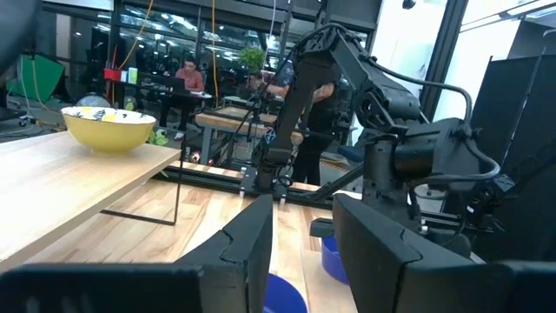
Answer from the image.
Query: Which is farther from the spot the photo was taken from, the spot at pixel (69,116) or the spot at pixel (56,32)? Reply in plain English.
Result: For the spot at pixel (69,116) versus the spot at pixel (56,32), the deeper object is the spot at pixel (56,32).
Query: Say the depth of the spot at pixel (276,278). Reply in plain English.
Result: The spot at pixel (276,278) appears at a camera distance of 0.38 meters.
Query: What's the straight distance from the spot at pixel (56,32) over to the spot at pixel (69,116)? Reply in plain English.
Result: Between the spot at pixel (56,32) and the spot at pixel (69,116), the distance is 4.94 meters.
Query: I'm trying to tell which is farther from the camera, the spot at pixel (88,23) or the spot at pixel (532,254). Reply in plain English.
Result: Of the spot at pixel (88,23) and the spot at pixel (532,254), the one farther from the camera is the spot at pixel (88,23).
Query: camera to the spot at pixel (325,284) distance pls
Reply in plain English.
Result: The camera is separated from the spot at pixel (325,284) by 0.46 meters.
